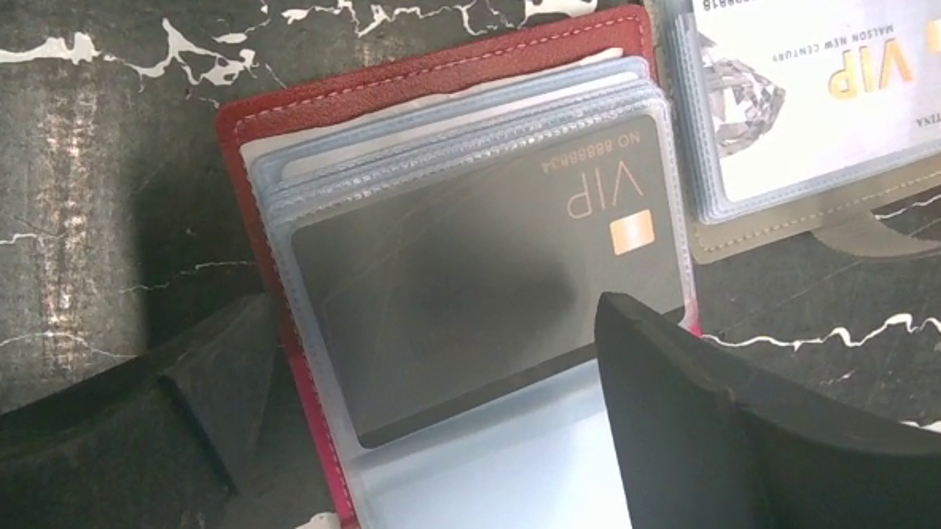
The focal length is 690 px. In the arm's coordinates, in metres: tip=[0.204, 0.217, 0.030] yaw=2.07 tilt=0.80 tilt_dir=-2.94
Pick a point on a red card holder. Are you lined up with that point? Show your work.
Red card holder: pixel (245, 171)
Spot straight below the gripper: (407, 298)
Gap right in the image ≈ -0.032 m
Gap up in the image ≈ 0.028 m
Image right, in the arm's axes = (cos(yaw), sin(yaw)) = (cos(2.07), sin(2.07)) = (-0.479, 0.878)
Image up, in the arm's axes = (-sin(yaw), cos(yaw)) = (-0.878, -0.479)
Move = gap right × image right + gap up × image up = -0.032 × (-0.479, 0.878) + 0.028 × (-0.878, -0.479) = (-0.009, -0.042) m
New position = tip + move = (0.204, 0.217) + (-0.009, -0.042) = (0.195, 0.175) m
Distance to move = √((-0.009)² + (-0.042)²) = 0.043 m
Lined up (within 0.02 m)? 0.043 ≥ 0.02, so no
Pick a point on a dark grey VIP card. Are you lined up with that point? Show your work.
Dark grey VIP card: pixel (486, 266)
Spot straight below the gripper: (407, 298)
Gap right in the image ≈ 0.018 m
Gap up in the image ≈ 0.006 m
Image right, in the arm's axes = (cos(yaw), sin(yaw)) = (cos(2.07), sin(2.07)) = (-0.479, 0.878)
Image up, in the arm's axes = (-sin(yaw), cos(yaw)) = (-0.878, -0.479)
Move = gap right × image right + gap up × image up = 0.018 × (-0.479, 0.878) + 0.006 × (-0.878, -0.479) = (-0.014, 0.013) m
New position = tip + move = (0.204, 0.217) + (-0.014, 0.013) = (0.190, 0.230) m
Distance to move = √((-0.014)² + 0.013²) = 0.019 m
Lined up (within 0.02 m)? 0.019 < 0.02, so yes
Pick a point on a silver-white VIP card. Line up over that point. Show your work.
Silver-white VIP card: pixel (835, 67)
Spot straight below the gripper: (407, 298)
Gap right in the image ≈ 0.113 m
Gap up in the image ≈ 0.052 m
Image right, in the arm's axes = (cos(yaw), sin(yaw)) = (cos(2.07), sin(2.07)) = (-0.479, 0.878)
Image up, in the arm's axes = (-sin(yaw), cos(yaw)) = (-0.878, -0.479)
Move = gap right × image right + gap up × image up = 0.113 × (-0.479, 0.878) + 0.052 × (-0.878, -0.479) = (-0.100, 0.074) m
New position = tip + move = (0.204, 0.217) + (-0.100, 0.074) = (0.104, 0.291) m
Distance to move = √((-0.100)² + 0.074²) = 0.124 m
Lined up before the move (within 0.02 m)? 0.124 ≥ 0.02, so no
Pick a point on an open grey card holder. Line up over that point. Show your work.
Open grey card holder: pixel (866, 219)
Spot straight below the gripper: (407, 298)
Gap right in the image ≈ 0.143 m
Gap up in the image ≈ 0.011 m
Image right, in the arm's axes = (cos(yaw), sin(yaw)) = (cos(2.07), sin(2.07)) = (-0.479, 0.878)
Image up, in the arm's axes = (-sin(yaw), cos(yaw)) = (-0.878, -0.479)
Move = gap right × image right + gap up × image up = 0.143 × (-0.479, 0.878) + 0.011 × (-0.878, -0.479) = (-0.078, 0.120) m
New position = tip + move = (0.204, 0.217) + (-0.078, 0.120) = (0.126, 0.337) m
Distance to move = √((-0.078)² + 0.120²) = 0.143 m
Lined up before the move (within 0.02 m)? 0.143 ≥ 0.02, so no
